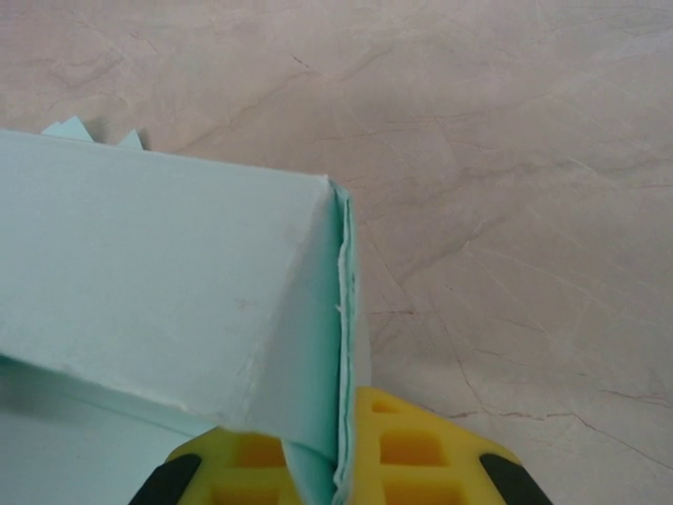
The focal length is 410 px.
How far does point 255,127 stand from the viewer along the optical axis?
0.958 ft

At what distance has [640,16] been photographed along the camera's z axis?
0.22 m

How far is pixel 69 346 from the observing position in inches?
2.54

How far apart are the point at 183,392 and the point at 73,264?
0.113 feet

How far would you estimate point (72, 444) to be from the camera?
147 millimetres

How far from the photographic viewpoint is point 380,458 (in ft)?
0.21

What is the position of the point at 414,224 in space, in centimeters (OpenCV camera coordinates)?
(4.6, -1.6, 22.9)

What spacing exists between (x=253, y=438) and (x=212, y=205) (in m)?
0.04

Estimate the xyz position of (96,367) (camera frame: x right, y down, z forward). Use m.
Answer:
(-0.036, 0.017, 0.062)

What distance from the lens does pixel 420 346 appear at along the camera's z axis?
0.21 m

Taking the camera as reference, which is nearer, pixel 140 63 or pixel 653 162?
pixel 653 162

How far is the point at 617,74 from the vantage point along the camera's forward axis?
21.5 cm

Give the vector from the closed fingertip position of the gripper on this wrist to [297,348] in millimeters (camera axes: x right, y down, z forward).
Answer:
(-7, -20, -26)

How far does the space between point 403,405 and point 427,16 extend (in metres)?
0.27

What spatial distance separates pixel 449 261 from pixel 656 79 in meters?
0.14

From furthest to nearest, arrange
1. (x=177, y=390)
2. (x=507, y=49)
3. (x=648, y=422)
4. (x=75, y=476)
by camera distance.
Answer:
1. (x=507, y=49)
2. (x=648, y=422)
3. (x=75, y=476)
4. (x=177, y=390)

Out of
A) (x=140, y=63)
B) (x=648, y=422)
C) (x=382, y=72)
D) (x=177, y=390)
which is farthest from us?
(x=140, y=63)

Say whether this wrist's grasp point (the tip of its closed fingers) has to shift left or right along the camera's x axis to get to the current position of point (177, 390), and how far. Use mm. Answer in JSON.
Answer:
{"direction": "left", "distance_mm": 24}

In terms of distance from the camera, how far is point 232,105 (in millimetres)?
306

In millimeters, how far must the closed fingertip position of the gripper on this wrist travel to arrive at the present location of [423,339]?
124

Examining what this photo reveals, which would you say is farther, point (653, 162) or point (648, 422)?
point (653, 162)

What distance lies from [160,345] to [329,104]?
24.1cm

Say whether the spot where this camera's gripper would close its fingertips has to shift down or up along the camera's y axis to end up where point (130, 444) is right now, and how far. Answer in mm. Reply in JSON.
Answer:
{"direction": "down", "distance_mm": 32}

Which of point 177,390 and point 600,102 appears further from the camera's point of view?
point 600,102

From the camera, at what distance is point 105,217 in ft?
0.26

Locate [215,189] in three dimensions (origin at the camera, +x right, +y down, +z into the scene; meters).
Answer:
(-0.023, -0.013, 0.081)
